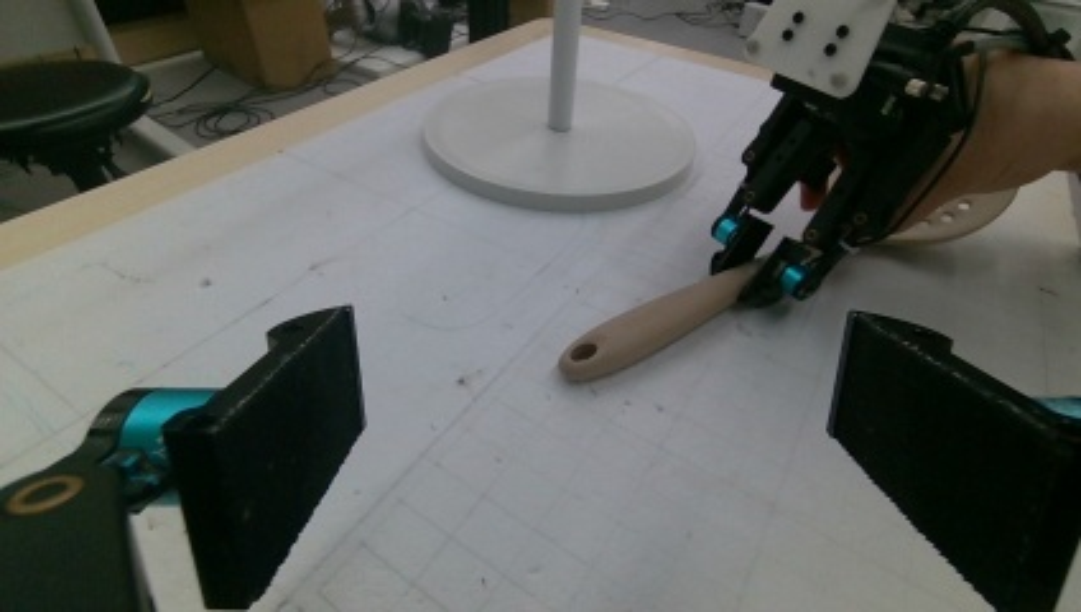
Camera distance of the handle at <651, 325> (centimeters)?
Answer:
The camera is 26.6 cm from the handle at <651, 325>.
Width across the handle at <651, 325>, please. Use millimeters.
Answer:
I'd put it at 21 mm.
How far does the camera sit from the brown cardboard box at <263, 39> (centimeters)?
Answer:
Maybe 190.1 cm.
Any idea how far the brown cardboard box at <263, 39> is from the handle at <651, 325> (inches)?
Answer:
Best guess: 84.1 in.
